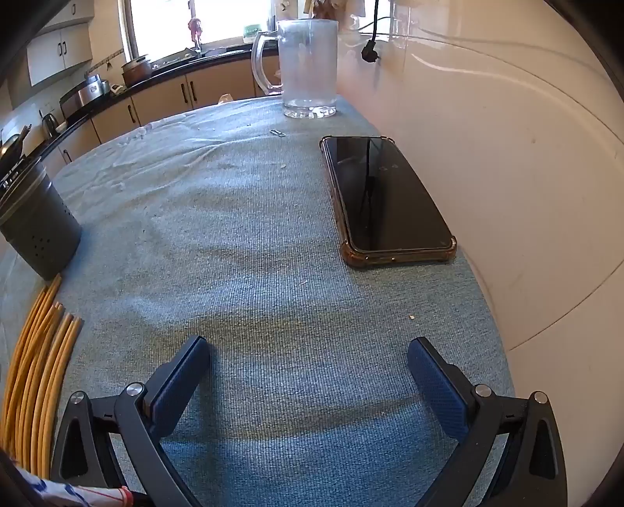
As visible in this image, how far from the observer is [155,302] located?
12.8 cm

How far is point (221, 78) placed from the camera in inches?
35.91

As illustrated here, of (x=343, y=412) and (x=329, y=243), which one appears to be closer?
(x=343, y=412)

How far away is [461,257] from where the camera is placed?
0.15 m

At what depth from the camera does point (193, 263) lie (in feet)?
0.47

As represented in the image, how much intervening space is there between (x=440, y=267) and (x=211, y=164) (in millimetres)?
226

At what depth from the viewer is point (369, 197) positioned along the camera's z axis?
0.17 meters

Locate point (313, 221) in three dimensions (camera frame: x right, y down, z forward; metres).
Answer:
(0.004, -0.033, 0.164)

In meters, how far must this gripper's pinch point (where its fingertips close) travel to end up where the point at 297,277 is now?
0.03

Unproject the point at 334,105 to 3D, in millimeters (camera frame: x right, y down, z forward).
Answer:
(41, -246, 295)

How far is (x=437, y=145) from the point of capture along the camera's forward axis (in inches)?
11.00

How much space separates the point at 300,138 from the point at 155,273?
8.10 inches

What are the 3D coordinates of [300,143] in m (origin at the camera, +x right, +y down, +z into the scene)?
(-0.007, -0.137, 0.234)

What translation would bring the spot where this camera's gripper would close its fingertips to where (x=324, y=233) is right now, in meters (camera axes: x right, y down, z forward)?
(0.010, -0.060, 0.028)

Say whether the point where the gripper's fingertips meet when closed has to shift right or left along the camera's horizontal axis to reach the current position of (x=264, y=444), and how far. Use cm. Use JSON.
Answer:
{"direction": "left", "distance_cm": 2.1}

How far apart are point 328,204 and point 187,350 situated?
13.6cm

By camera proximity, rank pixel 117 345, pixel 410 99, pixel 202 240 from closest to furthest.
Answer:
pixel 117 345
pixel 202 240
pixel 410 99

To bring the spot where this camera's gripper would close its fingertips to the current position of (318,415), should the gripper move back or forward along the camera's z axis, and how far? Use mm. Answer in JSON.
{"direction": "back", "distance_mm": 35}

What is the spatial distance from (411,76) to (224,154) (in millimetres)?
336

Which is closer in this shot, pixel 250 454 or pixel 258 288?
pixel 250 454

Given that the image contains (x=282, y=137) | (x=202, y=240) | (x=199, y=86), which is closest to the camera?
(x=202, y=240)

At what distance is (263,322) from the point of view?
0.12 metres

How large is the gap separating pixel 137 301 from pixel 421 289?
18.0cm

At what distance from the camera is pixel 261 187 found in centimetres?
18.9

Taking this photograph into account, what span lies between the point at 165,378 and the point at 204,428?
39mm

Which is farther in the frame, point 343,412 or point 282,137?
point 282,137

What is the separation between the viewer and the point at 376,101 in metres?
0.43
